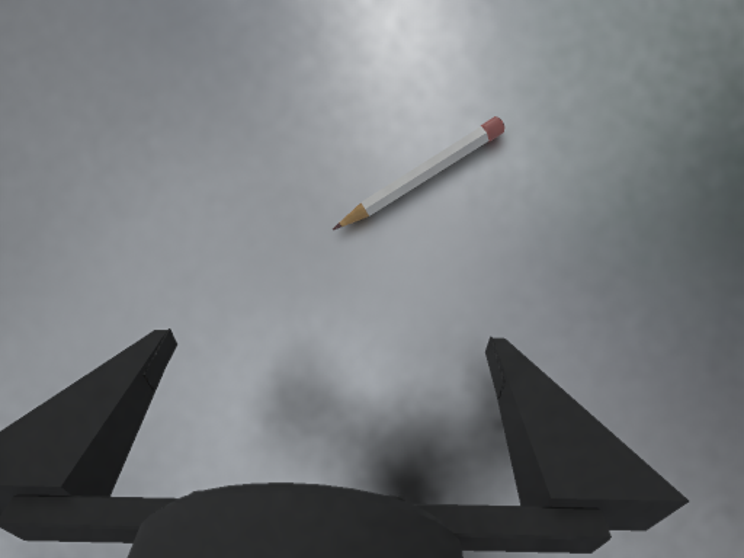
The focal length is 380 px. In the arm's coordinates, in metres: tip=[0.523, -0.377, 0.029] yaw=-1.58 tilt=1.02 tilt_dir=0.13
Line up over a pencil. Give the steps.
Pencil: at (425, 170)
Going straight down, the gripper lands at: (362, 354)
Offset right in the picture ~ 0.029 m
Offset up in the picture ~ 0.080 m
Picture right, in the arm's axes = (cos(yaw), sin(yaw)) = (cos(-1.58), sin(-1.58)) = (-0.009, -1.000)
Picture up, in the arm's axes = (-sin(yaw), cos(yaw)) = (1.000, -0.009)
Move = offset right * picture right + offset up * picture up = 0.029 * (-0.009, -1.000) + 0.080 * (1.000, -0.009) = (0.080, -0.030) m
Target = tip + move = (0.523, -0.377) + (0.080, -0.030) = (0.603, -0.407) m
Distance to move = sqrt(0.080**2 + (-0.030)**2) = 0.085 m
Lined up before the move (within 0.02 m)? 0.085 >= 0.02, so no
